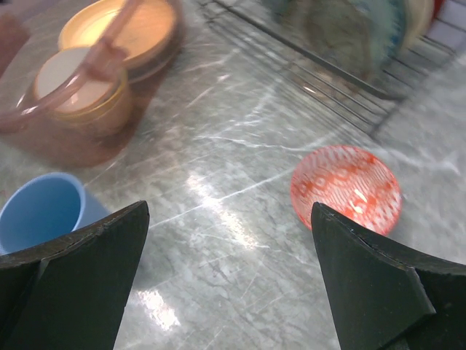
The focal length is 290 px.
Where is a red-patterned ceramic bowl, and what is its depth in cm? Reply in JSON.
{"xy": [344, 178], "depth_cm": 36.2}
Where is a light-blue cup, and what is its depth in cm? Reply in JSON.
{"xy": [52, 205], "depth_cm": 30.9}
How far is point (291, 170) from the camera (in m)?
0.40
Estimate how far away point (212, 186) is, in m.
0.40
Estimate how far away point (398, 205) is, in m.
0.30
